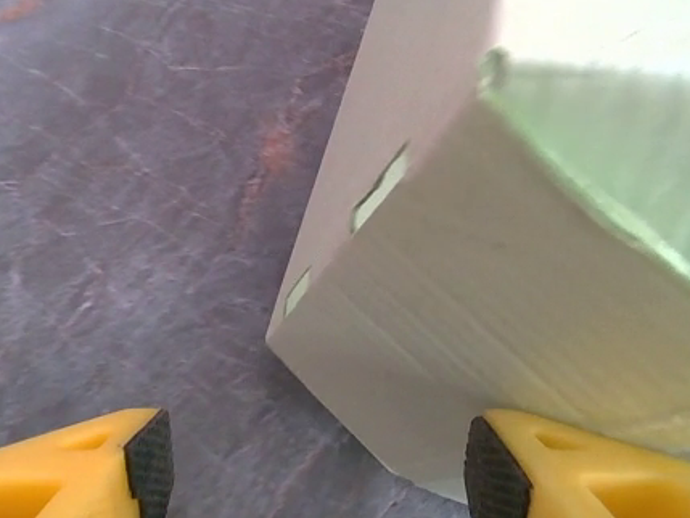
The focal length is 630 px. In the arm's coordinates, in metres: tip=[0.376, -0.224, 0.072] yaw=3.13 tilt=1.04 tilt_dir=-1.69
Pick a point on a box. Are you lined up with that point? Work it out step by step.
Box: pixel (533, 285)
Where the gripper would land if it went straight down: (278, 500)
Gap right in the image: about 0.019 m
Gap up in the image: about 0.010 m
Image right, in the arm's axes = (cos(yaw), sin(yaw)) = (cos(3.13), sin(3.13)) = (-1.000, 0.012)
Image up, in the arm's axes = (-sin(yaw), cos(yaw)) = (-0.012, -1.000)
Move = gap right * image right + gap up * image up = 0.019 * (-1.000, 0.012) + 0.010 * (-0.012, -1.000) = (-0.019, -0.010) m
Target = tip + move = (0.376, -0.224) + (-0.019, -0.010) = (0.357, -0.234) m
Length of the move = sqrt((-0.019)^2 + (-0.010)^2) = 0.021 m
Lined up (within 0.02 m)? 0.021 >= 0.02, so no
